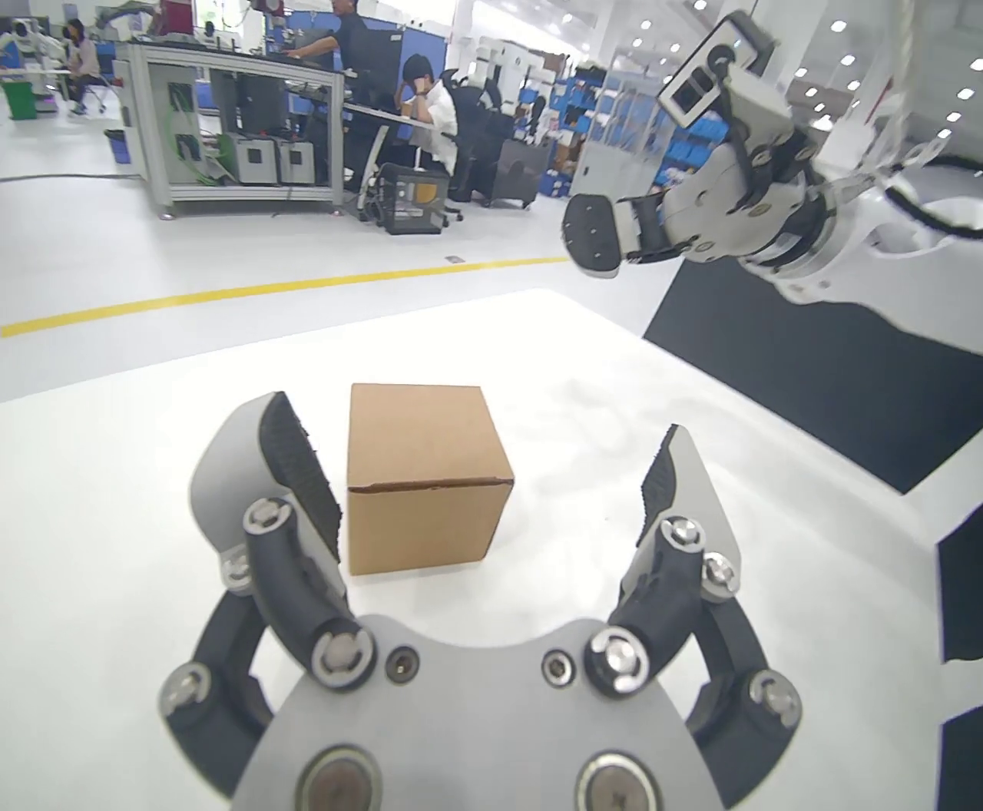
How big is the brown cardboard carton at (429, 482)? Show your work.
Actual size ≈ 10.8 cm
Edge pixels: (428, 566), (432, 386)
Apparent size = √((432 - 428)² + (566 - 386)²) = 180 px
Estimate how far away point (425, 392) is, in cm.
22.2
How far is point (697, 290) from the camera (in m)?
0.97
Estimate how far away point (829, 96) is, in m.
4.77
